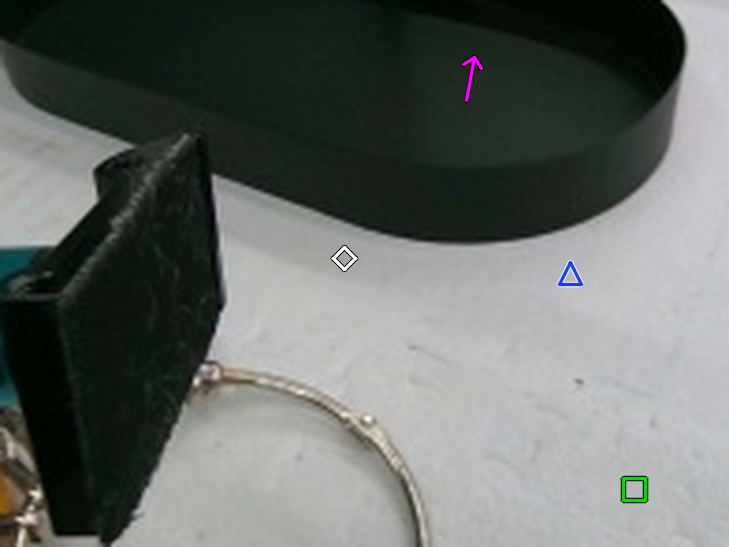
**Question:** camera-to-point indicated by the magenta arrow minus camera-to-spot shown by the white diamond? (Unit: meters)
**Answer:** 0.077

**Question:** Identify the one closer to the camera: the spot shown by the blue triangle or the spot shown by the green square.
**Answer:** spot shown by the green square

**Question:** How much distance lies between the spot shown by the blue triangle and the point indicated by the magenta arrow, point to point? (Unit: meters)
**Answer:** 0.128

